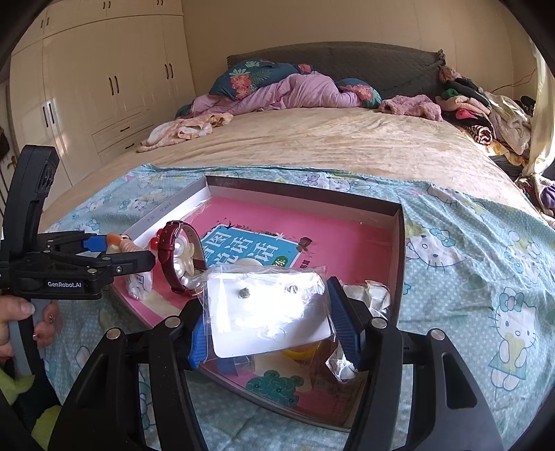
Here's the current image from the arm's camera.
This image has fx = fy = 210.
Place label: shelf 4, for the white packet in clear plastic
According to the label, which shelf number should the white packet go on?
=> Shelf 4
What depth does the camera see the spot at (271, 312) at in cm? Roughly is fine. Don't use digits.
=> Ten centimetres.
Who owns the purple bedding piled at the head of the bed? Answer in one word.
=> Unknown
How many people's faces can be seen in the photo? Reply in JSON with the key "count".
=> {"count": 0}
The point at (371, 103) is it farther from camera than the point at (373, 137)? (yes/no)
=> Yes.
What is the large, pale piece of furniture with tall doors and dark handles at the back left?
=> A wardrobe
